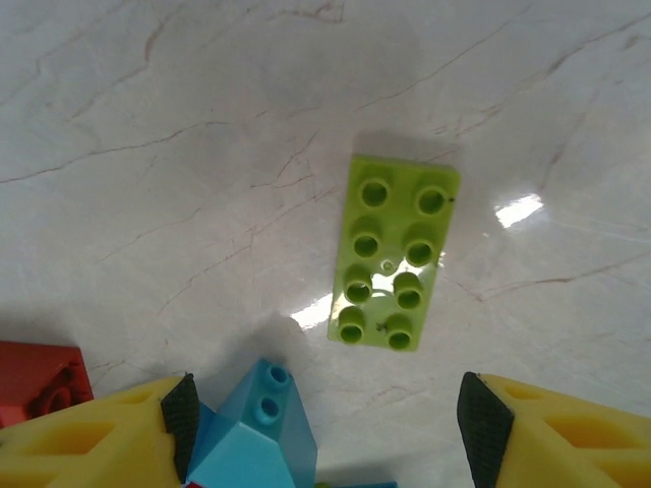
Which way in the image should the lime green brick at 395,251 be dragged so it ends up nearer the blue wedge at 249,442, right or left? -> left
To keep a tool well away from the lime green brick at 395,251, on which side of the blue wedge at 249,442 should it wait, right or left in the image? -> left
